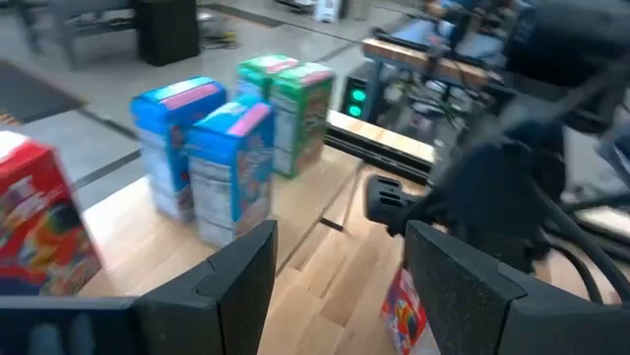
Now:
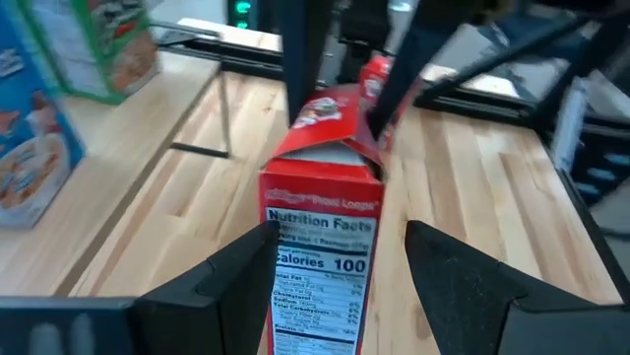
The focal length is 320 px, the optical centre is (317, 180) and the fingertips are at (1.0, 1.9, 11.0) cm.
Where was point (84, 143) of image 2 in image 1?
[272, 204]
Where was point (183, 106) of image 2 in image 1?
[334, 191]
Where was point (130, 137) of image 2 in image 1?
[298, 207]
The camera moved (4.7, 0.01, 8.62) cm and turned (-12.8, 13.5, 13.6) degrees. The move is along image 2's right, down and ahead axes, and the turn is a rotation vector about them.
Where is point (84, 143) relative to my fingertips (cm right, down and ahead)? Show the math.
In image 1: (272, 204)
Lens distortion: small
With the camera's turn undone = (272, 204) rotated by (12.8, -13.5, -13.6) degrees = (190, 152)
Disparity in x = 190 − 84 = 106 px
Pixels from centre = 190 − 317 = -127 px
Depth = (focal length × move right − pixels from centre × move ahead) / disparity = (320 × 4.7 − (-127) × 8.62) / 106 = (1504 − (-1094.74)) / 106 = 2598.74 / 106 = 24.5 cm
Right of the camera ≈ -18.1 cm
Down from the camera ≈ -2.8 cm
Offset = (right, down, depth) − fingertips = (-18.1, -2.8, 24.5) − (1.0, 1.9, 11.0) = (-19.1, -4.7, 13.5) cm
Would the fingertips close on that exact spot? no
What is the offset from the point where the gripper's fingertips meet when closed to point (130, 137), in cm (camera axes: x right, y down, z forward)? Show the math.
In image 1: (298, 207)
Lens distortion: small
With the camera's turn undone = (298, 207) rotated by (12.8, -13.5, -13.6) degrees = (219, 148)
Disparity in x = 219 − 130 = 89 px
Pixels from centre = 219 − 317 = -98 px
Depth = (focal length × move right − pixels from centre × move ahead) / disparity = (320 × 4.7 − (-98) × 8.62) / 89 = (1504 − (-844.76)) / 89 = 2348.76 / 89 = 26.4 cm
Right of the camera = (x − centre x) × depth / focal length = (130 − 317) × 26.4 / 320 = -15.4 cm
Down from the camera = (y − centre y) × depth / focal length = (137 − 180) × 26.4 / 320 = -3.5 cm
Offset = (right, down, depth) − fingertips = (-15.4, -3.5, 26.4) − (1.0, 1.9, 11.0) = (-16.4, -5.4, 15.4) cm
Would the fingertips close on that exact spot? no
